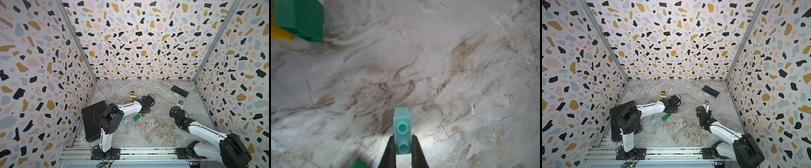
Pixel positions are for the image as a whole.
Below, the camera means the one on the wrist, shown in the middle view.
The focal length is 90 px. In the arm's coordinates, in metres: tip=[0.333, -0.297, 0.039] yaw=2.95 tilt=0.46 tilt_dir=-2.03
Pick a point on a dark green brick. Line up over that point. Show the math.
Dark green brick: pixel (300, 18)
Spot straight below the gripper: (403, 140)
Gap right in the image ≈ -0.090 m
Gap up in the image ≈ 0.108 m
Image right, in the arm's axes = (cos(yaw), sin(yaw)) = (cos(2.95), sin(2.95)) = (-0.982, 0.190)
Image up, in the arm's axes = (-sin(yaw), cos(yaw)) = (-0.190, -0.982)
Move = gap right × image right + gap up × image up = -0.090 × (-0.982, 0.190) + 0.108 × (-0.190, -0.982) = (0.068, -0.123) m
New position = tip + move = (0.333, -0.297) + (0.068, -0.123) = (0.401, -0.420) m
Distance to move = √(0.068² + (-0.123)²) = 0.141 m
Lined up already (within 0.02 m)? 0.141 ≥ 0.02, so no
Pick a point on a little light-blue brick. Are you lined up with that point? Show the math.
Little light-blue brick: pixel (402, 121)
Spot straight below the gripper: (403, 140)
Gap right in the image ≈ -0.002 m
Gap up in the image ≈ 0.023 m
Image right, in the arm's axes = (cos(yaw), sin(yaw)) = (cos(2.95), sin(2.95)) = (-0.982, 0.190)
Image up, in the arm's axes = (-sin(yaw), cos(yaw)) = (-0.190, -0.982)
Move = gap right × image right + gap up × image up = -0.002 × (-0.982, 0.190) + 0.023 × (-0.190, -0.982) = (-0.002, -0.023) m
New position = tip + move = (0.333, -0.297) + (-0.002, -0.023) = (0.331, -0.320) m
Distance to move = √((-0.002)² + (-0.023)²) = 0.023 m
Lined up (within 0.02 m)? 0.023 ≥ 0.02, so no
